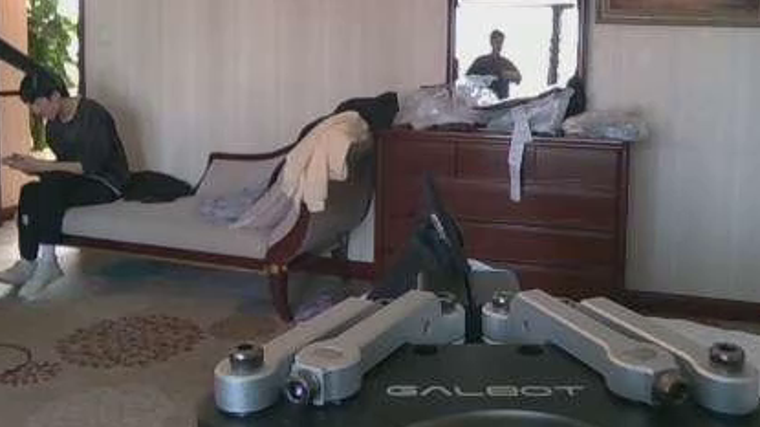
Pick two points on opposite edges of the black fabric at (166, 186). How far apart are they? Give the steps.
Real span: about 35.6 cm
Edges: (127, 186), (191, 186)
Span in the image = 191 - 127 = 64 px
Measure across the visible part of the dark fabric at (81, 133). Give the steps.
Real span: about 40.8 cm
Edges: (56, 119), (125, 158)
Span in the image = sqrt((125 - 56)^2 + (158 - 119)^2) = 79 px
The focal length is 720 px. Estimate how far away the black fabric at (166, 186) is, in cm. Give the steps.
Distance from the camera = focal length * real span / span in the image = 720 * 35.6 / 64 = 400.5 cm
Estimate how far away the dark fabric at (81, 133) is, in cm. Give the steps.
Distance from the camera = focal length * real span / span in the image = 720 * 40.8 / 79 = 371.8 cm
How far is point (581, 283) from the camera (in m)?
3.17
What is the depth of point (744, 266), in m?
3.43
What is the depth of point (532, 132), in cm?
321.1
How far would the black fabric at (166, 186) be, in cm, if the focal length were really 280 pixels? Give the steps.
Distance from the camera = focal length * real span / span in the image = 280 * 35.6 / 64 = 155.8 cm
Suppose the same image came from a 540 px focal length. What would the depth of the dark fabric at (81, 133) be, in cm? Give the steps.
Distance from the camera = focal length * real span / span in the image = 540 * 40.8 / 79 = 278.9 cm
